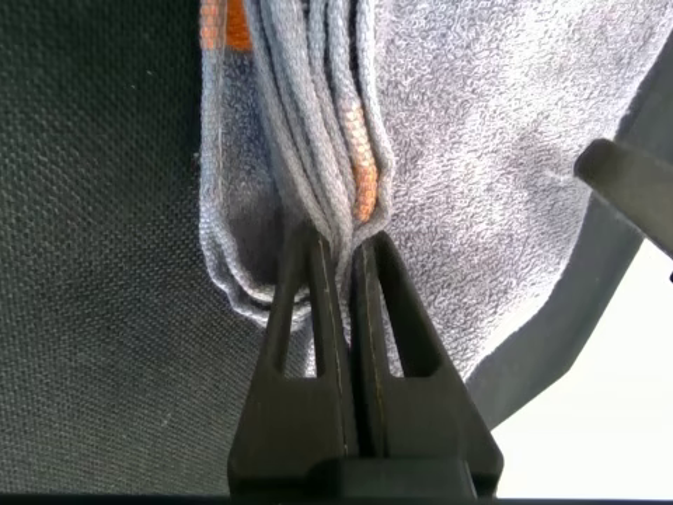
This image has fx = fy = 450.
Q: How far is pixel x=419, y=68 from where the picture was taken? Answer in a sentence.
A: That's 116 millimetres.
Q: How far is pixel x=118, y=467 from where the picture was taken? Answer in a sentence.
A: That's 145 millimetres.
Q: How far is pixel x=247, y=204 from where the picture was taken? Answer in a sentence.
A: That's 105 millimetres.
